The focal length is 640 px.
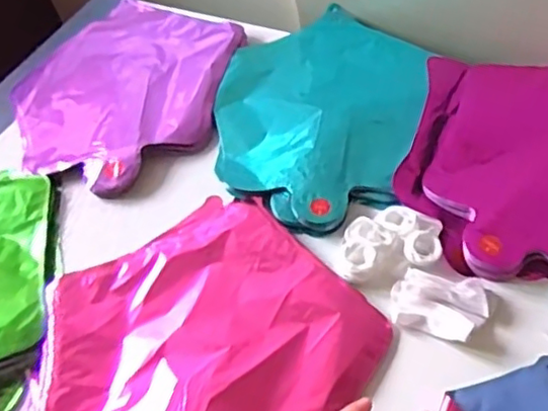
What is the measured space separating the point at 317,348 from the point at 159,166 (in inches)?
8.83

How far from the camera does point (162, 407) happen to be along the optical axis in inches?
17.19

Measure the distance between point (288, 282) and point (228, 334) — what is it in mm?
56

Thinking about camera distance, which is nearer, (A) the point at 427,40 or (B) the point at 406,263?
(B) the point at 406,263

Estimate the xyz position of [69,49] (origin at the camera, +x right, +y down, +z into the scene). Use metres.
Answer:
(-0.225, -0.174, 0.721)

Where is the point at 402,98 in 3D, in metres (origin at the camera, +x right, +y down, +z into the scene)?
(0.119, -0.099, 0.581)

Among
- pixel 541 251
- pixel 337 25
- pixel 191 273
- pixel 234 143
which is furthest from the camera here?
pixel 337 25

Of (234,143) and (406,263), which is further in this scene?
(234,143)

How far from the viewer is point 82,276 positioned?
0.514 m

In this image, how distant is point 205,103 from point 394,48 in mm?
195

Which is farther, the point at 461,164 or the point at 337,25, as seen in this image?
the point at 337,25

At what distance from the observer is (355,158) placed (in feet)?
1.760

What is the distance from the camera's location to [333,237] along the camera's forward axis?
19.75 inches

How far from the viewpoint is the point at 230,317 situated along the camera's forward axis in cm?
47.0

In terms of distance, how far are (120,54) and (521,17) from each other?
442 mm

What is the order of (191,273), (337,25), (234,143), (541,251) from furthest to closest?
(337,25) > (234,143) > (191,273) > (541,251)

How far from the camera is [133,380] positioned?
1.493ft

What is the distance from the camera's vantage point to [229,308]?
474mm

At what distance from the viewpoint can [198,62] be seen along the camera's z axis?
648mm

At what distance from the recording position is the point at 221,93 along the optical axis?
0.617 metres

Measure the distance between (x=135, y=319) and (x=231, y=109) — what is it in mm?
216

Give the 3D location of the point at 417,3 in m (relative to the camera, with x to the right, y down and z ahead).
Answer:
(0.161, -0.227, 0.694)

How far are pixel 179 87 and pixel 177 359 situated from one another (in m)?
0.278
